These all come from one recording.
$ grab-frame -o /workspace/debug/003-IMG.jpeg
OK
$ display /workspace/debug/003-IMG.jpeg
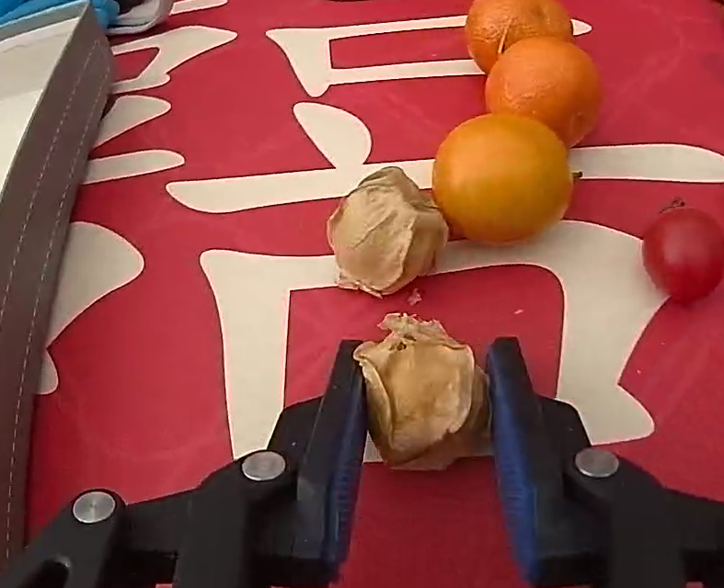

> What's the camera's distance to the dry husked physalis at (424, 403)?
roughly 4.2 in
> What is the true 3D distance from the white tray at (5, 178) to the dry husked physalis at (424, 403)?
roughly 4.9 in
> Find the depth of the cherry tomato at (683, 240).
roughly 4.8 in
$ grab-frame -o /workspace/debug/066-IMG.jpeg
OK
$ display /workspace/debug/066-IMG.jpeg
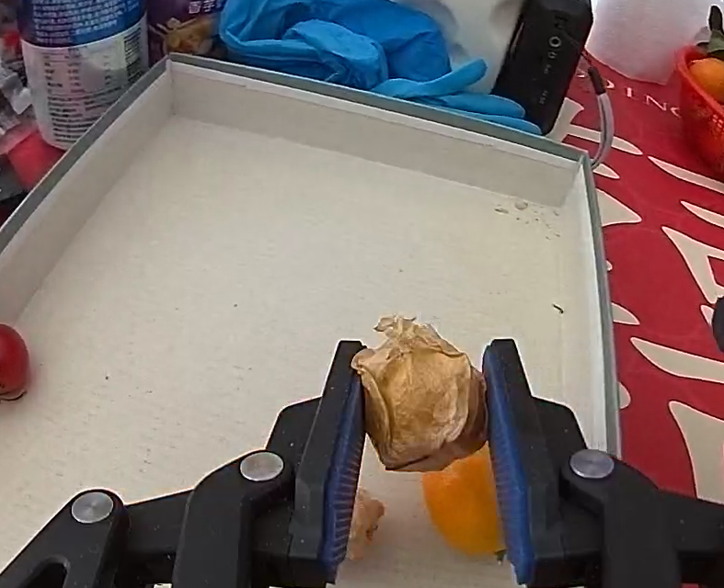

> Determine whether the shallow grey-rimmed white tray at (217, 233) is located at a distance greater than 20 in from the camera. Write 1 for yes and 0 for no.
0
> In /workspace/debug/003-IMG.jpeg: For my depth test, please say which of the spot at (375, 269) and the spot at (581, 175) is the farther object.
the spot at (581, 175)
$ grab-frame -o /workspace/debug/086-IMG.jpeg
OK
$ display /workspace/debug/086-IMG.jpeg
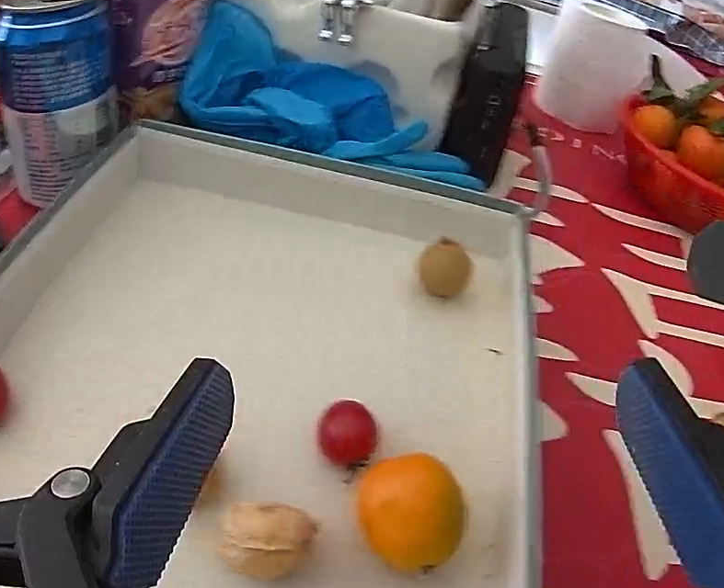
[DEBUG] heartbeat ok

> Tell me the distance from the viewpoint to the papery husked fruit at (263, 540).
roughly 5.9 in
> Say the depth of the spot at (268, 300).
roughly 9.8 in
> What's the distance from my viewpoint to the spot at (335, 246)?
roughly 11.0 in
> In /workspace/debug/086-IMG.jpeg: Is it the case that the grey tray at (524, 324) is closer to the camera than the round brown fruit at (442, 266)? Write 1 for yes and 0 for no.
1
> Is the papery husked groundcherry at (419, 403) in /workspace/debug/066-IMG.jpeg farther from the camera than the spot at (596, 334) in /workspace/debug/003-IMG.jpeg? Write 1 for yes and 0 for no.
0
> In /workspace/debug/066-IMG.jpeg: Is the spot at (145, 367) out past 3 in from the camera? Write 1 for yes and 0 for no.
1
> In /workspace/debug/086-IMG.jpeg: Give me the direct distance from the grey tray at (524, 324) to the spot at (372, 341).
roughly 2.6 in
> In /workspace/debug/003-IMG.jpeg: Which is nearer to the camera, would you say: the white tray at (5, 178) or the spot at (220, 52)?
the white tray at (5, 178)
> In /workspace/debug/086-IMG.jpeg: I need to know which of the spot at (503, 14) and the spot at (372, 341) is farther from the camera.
the spot at (503, 14)
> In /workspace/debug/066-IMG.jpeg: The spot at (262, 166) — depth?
roughly 10.1 in
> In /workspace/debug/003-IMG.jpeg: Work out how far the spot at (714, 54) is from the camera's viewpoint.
roughly 7.4 in
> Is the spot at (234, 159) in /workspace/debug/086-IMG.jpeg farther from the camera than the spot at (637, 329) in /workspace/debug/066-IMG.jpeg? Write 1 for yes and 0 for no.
1
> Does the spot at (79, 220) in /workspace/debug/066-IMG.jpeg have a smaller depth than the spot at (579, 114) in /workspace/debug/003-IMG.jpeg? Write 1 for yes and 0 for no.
0
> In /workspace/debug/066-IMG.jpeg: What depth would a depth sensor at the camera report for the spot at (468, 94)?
roughly 10.8 in
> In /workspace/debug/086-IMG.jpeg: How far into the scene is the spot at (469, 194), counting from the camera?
roughly 10.6 in
